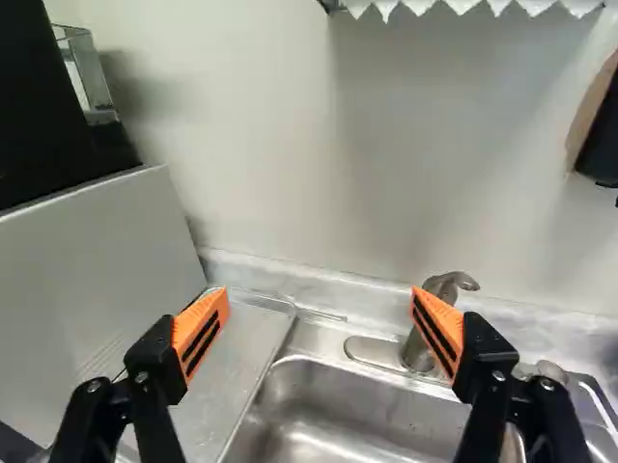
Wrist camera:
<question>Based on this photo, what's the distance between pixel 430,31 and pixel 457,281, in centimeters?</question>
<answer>~30.0 centimeters</answer>
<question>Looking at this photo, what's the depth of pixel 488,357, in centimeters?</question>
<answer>~9.7 centimeters</answer>
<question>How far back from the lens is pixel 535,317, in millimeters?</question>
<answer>~389 millimeters</answer>
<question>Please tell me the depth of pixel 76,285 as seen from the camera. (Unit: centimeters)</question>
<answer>~29.8 centimeters</answer>
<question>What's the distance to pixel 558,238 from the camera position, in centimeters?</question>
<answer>~33.9 centimeters</answer>
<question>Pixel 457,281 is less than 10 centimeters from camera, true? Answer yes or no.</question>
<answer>no</answer>
